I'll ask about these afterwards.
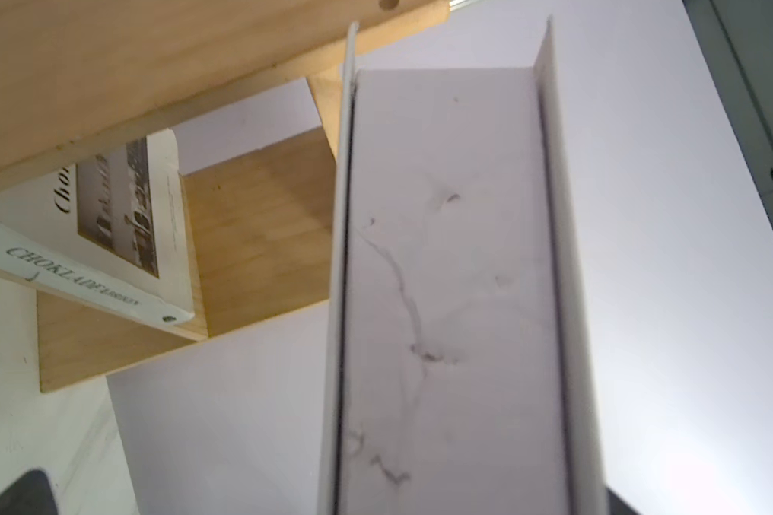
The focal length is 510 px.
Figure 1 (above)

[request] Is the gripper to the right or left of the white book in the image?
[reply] Right.
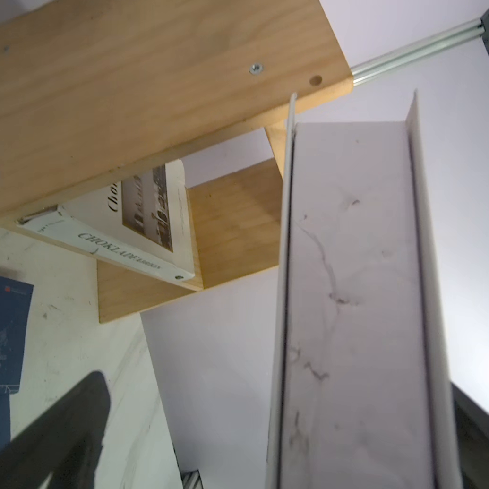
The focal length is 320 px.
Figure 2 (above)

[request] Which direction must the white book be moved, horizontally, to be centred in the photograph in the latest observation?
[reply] Right.
